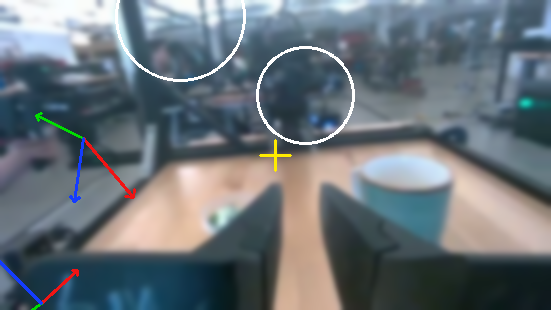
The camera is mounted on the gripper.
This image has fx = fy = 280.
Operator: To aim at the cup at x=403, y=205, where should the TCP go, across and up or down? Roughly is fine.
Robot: right by 11 centimeters, down by 8 centimeters
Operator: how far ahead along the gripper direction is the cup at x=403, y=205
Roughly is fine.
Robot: 14 centimeters
